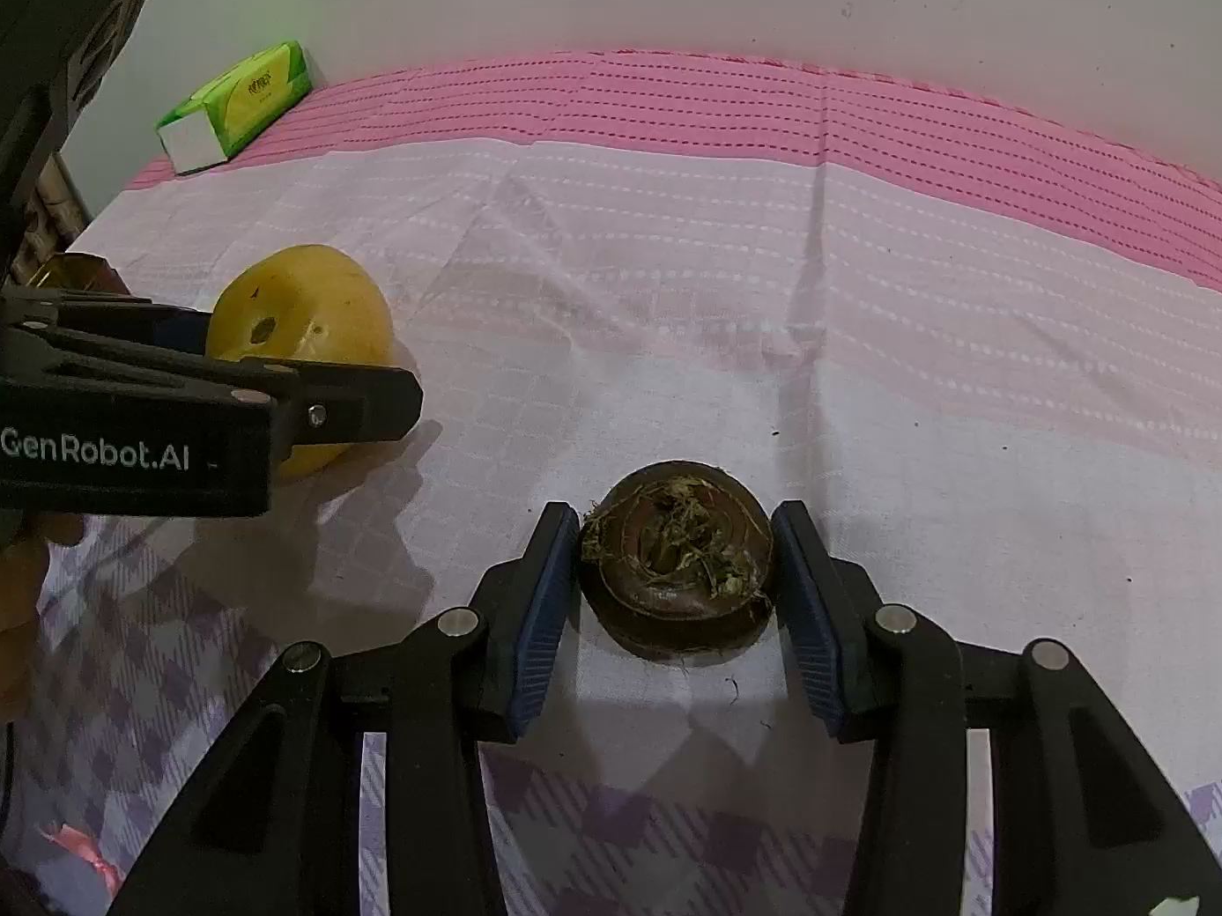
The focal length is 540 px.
(1) Which statement about distance from the camera is true: the green tissue pack at x=251, y=94 is nearer or the dark brown round fruit at x=677, y=547 is nearer?
A) the green tissue pack is nearer
B) the dark brown round fruit is nearer
Solution: B
(2) A box must be placed so both the green tissue pack at x=251, y=94 and the dark brown round fruit at x=677, y=547 are to its right in the image. Which one should it sit just beside, the dark brown round fruit at x=677, y=547 or the green tissue pack at x=251, y=94?
A) the green tissue pack
B) the dark brown round fruit
Solution: A
(3) If the hand sits mid-frame, which side of it, right or left, has less room to spare because of the green tissue pack at x=251, y=94?
A) left
B) right
Solution: A
